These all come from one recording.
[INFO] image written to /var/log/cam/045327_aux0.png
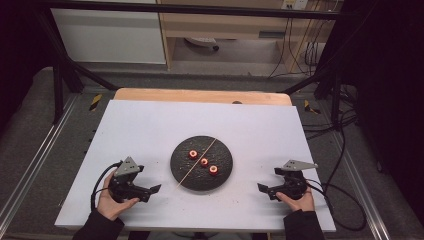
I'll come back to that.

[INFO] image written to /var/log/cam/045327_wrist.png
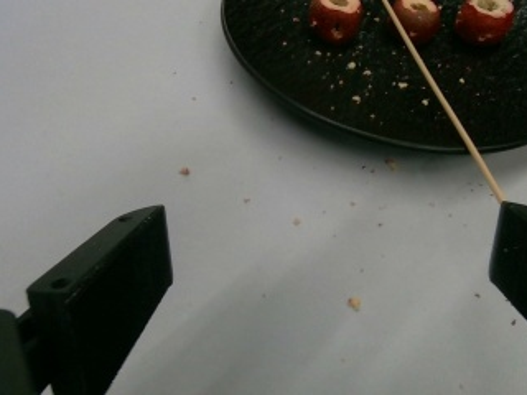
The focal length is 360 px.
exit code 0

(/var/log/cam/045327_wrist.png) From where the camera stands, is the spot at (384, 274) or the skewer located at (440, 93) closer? The spot at (384, 274).
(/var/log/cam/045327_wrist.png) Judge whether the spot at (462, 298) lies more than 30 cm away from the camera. Nope.
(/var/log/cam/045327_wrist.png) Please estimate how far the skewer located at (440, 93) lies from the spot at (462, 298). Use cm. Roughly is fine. 10 cm.
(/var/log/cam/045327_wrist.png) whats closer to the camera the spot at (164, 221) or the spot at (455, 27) The spot at (164, 221).
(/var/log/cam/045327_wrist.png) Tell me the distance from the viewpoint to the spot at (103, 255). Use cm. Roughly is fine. 7 cm.
